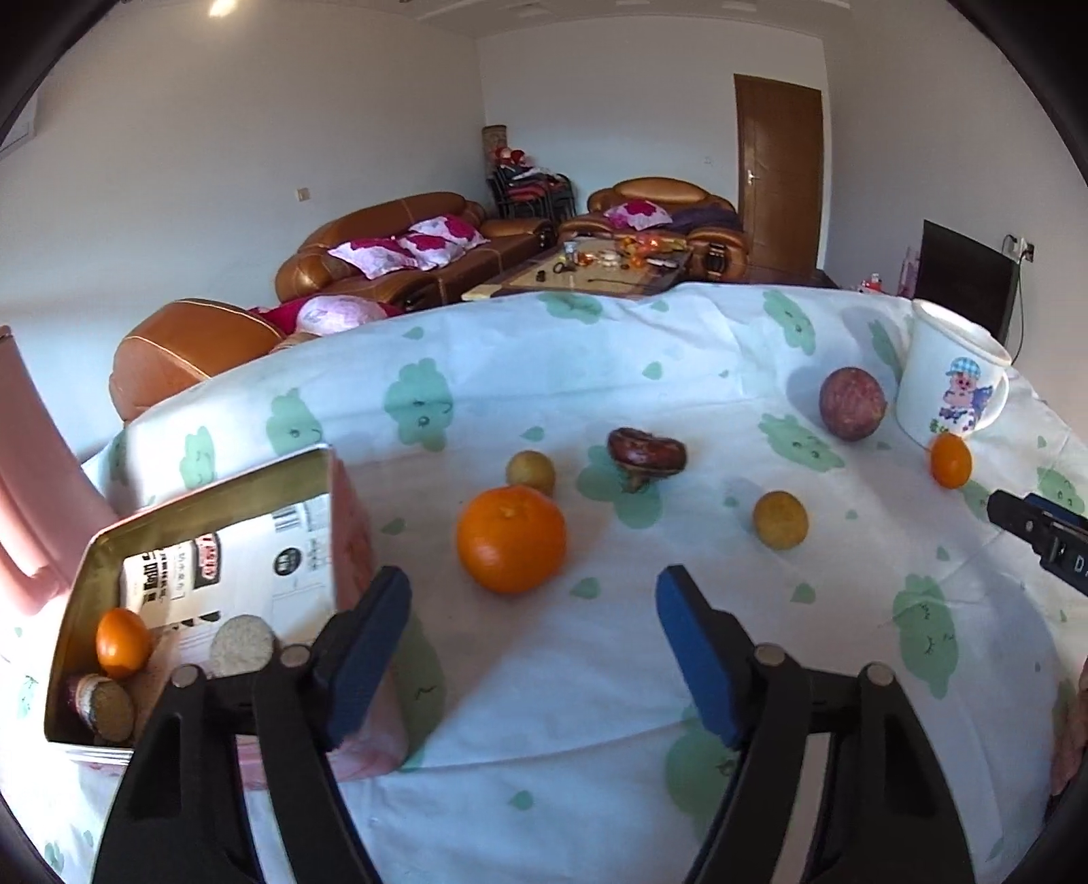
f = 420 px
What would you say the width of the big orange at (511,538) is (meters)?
0.045 m
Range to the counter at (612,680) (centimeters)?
14.0 cm
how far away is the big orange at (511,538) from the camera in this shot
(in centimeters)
16.0 cm
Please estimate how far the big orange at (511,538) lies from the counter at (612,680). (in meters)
0.068 m
